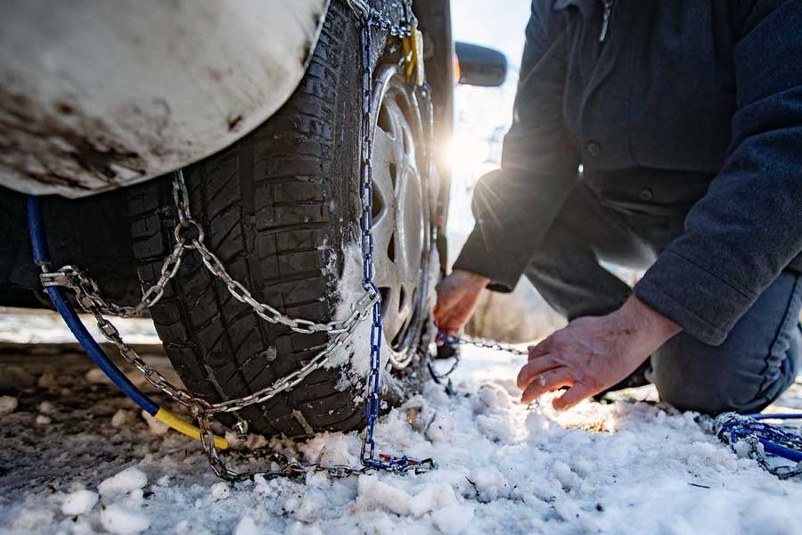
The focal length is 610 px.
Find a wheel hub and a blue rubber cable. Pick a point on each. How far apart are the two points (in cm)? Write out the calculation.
Wheel hub: at (399, 215), depth ≈ 80.1 cm
Blue rubber cable: at (74, 316), depth ≈ 58.2 cm
Offset in the image plane ≈ 33.2 cm
Depth offset = 80.1 - 58.2 = 21.9 cm
Total distance = √(offset in the image plane² + depth offset²) = √(33.2² + 21.9²) = 39.8 cm
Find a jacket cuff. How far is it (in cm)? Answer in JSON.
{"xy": [692, 297], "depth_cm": 74.9}
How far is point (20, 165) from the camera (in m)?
0.462
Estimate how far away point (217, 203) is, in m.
0.549
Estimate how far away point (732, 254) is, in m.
0.733
